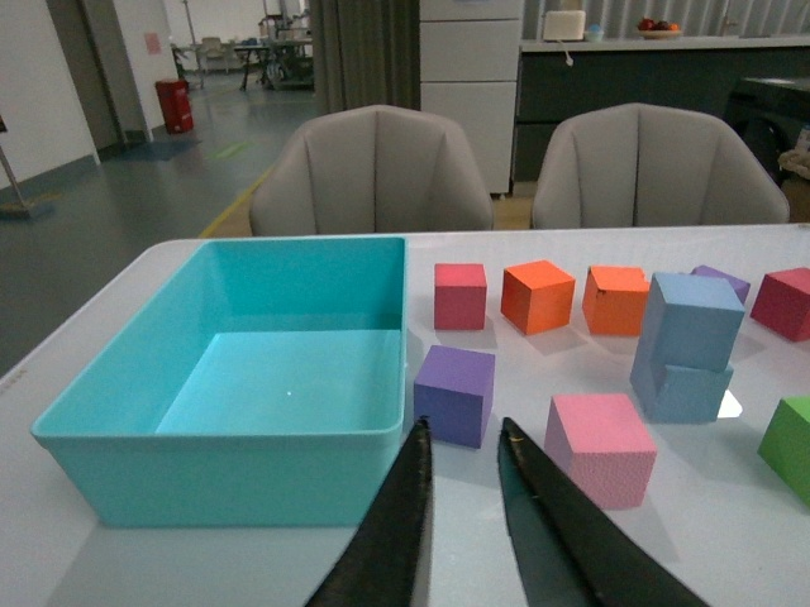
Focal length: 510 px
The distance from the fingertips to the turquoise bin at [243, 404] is 0.439 metres.
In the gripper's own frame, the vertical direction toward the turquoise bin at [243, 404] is down.
